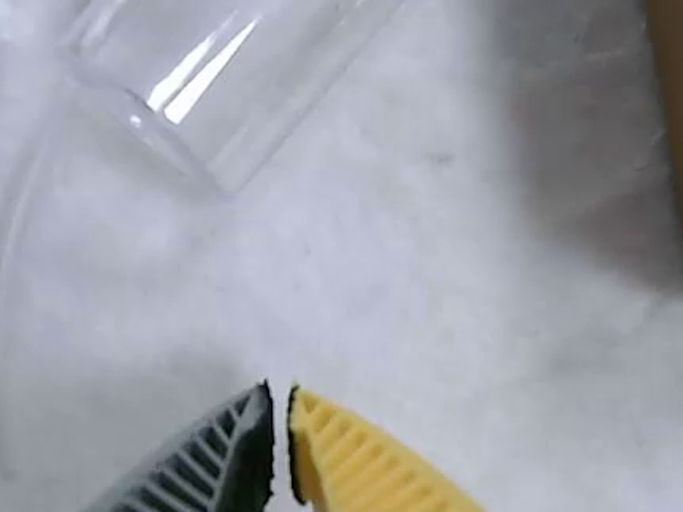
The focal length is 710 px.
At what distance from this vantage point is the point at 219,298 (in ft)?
0.596

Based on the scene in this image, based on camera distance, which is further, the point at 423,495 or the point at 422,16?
the point at 422,16

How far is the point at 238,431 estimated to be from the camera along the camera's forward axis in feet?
0.377

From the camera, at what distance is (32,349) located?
0.180 meters

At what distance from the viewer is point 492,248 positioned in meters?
0.183

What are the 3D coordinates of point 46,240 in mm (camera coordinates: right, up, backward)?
(-78, 4, -186)

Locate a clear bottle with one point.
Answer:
[268,18]

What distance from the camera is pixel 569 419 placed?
175mm

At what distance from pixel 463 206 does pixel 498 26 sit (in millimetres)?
52

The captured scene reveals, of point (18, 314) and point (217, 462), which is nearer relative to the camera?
point (217, 462)

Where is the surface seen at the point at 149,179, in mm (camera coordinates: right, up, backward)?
(-51, 20, -188)

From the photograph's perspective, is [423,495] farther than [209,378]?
No

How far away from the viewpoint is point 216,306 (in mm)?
181

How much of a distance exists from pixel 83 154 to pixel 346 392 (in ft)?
0.309

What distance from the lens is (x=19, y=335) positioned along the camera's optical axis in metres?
0.181

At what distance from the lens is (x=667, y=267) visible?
18.3cm

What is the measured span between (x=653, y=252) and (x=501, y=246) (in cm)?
3.8

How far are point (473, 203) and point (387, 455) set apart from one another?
92mm
